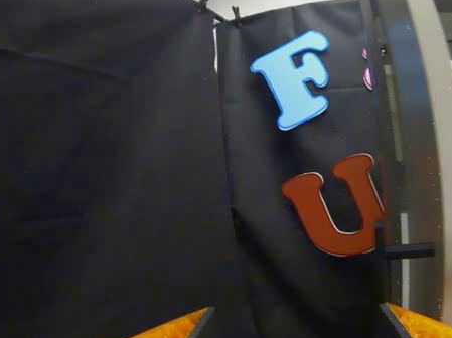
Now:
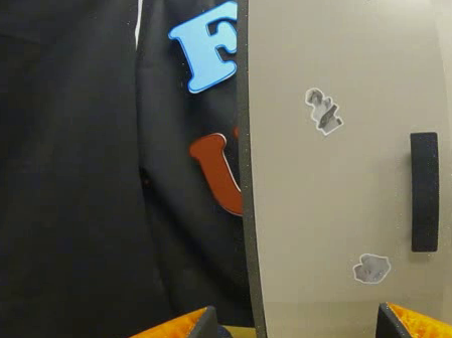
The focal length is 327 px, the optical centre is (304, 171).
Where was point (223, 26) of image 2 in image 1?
[309, 58]
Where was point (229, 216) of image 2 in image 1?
[325, 256]
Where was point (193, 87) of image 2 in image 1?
[283, 123]
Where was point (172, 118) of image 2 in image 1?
[262, 156]
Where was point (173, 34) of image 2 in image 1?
[255, 67]
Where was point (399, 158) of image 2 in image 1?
moved
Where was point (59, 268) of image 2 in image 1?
[147, 315]
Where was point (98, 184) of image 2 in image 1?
[188, 227]
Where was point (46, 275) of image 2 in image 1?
[132, 323]
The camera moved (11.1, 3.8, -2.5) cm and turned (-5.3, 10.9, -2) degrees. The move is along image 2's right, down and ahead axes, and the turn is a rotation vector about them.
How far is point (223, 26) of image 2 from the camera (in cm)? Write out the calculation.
In image 1: (309, 58)
Lens distortion: too large to triangulate
Estimated depth ≈ 92.3 cm
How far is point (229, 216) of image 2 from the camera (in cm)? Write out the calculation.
In image 1: (325, 256)
Lens distortion: too large to triangulate
Estimated depth ≈ 103.7 cm
